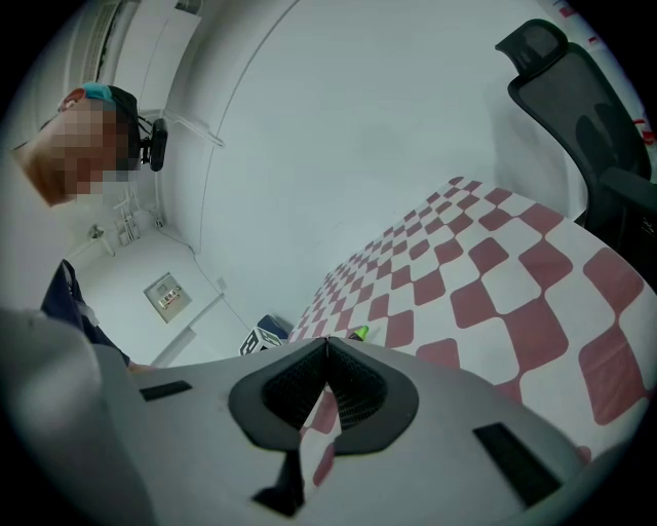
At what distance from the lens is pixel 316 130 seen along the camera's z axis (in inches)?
24.23

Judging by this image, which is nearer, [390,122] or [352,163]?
[390,122]

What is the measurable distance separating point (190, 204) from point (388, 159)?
162.8 cm

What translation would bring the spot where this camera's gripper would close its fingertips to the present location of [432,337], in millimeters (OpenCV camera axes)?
(181, 80, 113)

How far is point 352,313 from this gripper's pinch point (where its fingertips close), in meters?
0.396

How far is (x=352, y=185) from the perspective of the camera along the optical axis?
0.726m

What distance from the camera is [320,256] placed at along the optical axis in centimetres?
102.3

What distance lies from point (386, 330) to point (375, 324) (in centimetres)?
4.6

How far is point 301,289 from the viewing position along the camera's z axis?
4.095 feet

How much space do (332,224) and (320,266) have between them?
32.4cm

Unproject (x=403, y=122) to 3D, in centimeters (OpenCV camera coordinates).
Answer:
(30.8, -57.0, 48.6)

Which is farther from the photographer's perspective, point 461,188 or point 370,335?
point 461,188

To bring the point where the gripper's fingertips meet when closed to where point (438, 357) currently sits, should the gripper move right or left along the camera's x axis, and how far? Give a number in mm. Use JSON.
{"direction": "right", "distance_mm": 173}

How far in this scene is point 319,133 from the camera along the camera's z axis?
618 millimetres

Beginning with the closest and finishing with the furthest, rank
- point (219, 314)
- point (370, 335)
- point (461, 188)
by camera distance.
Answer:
point (370, 335) < point (461, 188) < point (219, 314)

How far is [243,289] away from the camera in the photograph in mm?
1528

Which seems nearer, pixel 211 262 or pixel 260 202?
pixel 260 202

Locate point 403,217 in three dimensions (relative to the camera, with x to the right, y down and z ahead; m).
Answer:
(0.376, -0.214, 0.733)

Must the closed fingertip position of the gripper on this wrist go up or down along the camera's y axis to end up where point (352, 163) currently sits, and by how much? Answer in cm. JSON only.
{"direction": "up", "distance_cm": 50.7}

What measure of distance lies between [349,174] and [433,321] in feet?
2.311

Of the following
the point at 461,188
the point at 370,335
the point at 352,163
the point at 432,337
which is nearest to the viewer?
the point at 432,337

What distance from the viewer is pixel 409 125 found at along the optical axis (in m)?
0.487

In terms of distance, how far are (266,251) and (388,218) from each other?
87.9 centimetres

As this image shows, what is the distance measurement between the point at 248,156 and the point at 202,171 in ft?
1.620

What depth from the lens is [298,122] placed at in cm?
60.9

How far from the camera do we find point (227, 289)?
64.40 inches

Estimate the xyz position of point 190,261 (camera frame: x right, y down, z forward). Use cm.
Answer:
(-156.2, 2.4, 139.4)
